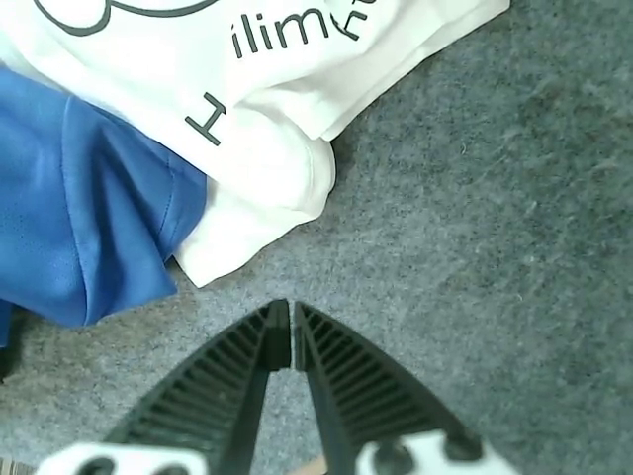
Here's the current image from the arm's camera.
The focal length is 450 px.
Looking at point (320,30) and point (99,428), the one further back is point (99,428).
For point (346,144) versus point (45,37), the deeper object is point (346,144).
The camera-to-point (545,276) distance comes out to 23 cm.
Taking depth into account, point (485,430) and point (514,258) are 10 cm apart.
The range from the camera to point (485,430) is 25 cm.
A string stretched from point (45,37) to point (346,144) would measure 13 cm.
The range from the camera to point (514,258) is 23 cm.
